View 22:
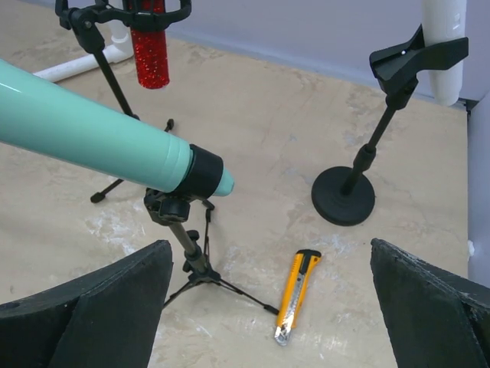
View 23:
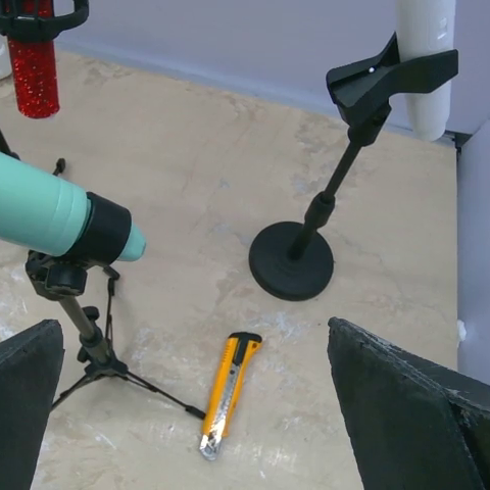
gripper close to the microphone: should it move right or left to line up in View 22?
right
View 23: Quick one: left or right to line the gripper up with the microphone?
right
